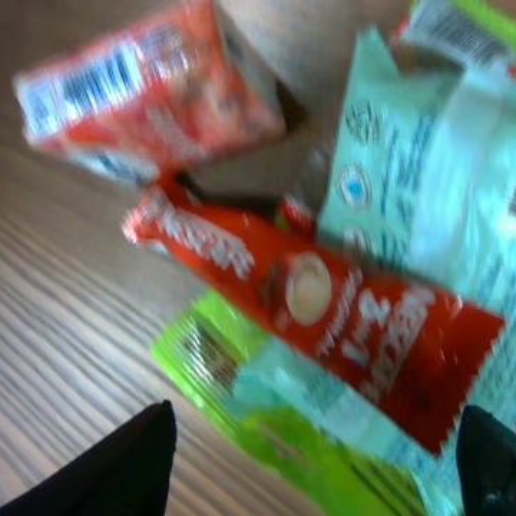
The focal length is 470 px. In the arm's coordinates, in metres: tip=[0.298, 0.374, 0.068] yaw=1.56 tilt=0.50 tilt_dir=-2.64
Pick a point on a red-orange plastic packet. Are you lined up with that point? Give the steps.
Red-orange plastic packet: at (392, 331)
Spot straight below the gripper: (339, 394)
Error right in the picture ≈ 0.013 m
Error up in the picture ≈ 0.017 m
Picture right, in the arm's axes = (cos(yaw), sin(yaw)) = (cos(1.56), sin(1.56)) = (0.011, 1.000)
Picture up, in the arm's axes = (-sin(yaw), cos(yaw)) = (-1.000, 0.011)
Move = error right × picture right + error up × picture up = 0.013 × (0.011, 1.000) + 0.017 × (-1.000, 0.011) = (-0.017, 0.013) m
Goal = tip + move = (0.298, 0.374) + (-0.017, 0.013) = (0.281, 0.387) m
Length of the move = √((-0.017)² + 0.013²) = 0.021 m
Lined up (within 0.02 m)? 0.021 ≥ 0.02, so no
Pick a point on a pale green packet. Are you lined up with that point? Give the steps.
Pale green packet: at (207, 346)
Spot straight below the gripper: (339, 394)
Error right in the picture ≈ -0.058 m
Error up in the picture ≈ 0.002 m
Picture right, in the arm's axes = (cos(yaw), sin(yaw)) = (cos(1.56), sin(1.56)) = (0.011, 1.000)
Picture up, in the arm's axes = (-sin(yaw), cos(yaw)) = (-1.000, 0.011)
Move = error right × picture right + error up × picture up = -0.058 × (0.011, 1.000) + 0.002 × (-1.000, 0.011) = (-0.003, -0.058) m
Goal = tip + move = (0.298, 0.374) + (-0.003, -0.058) = (0.295, 0.316) m
Length of the move = √((-0.003)² + (-0.058)²) = 0.058 m
Lined up (within 0.02 m)? 0.058 ≥ 0.02, so no
